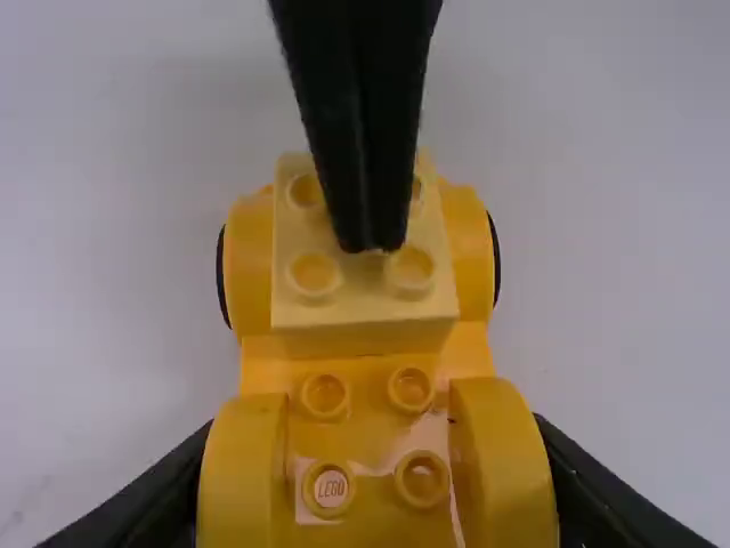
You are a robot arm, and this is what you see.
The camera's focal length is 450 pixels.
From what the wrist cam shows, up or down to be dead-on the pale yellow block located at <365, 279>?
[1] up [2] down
1

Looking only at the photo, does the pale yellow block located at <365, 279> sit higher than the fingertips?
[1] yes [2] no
1

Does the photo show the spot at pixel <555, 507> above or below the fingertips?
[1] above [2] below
2

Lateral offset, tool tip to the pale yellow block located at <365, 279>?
left by 0.2 centimetres

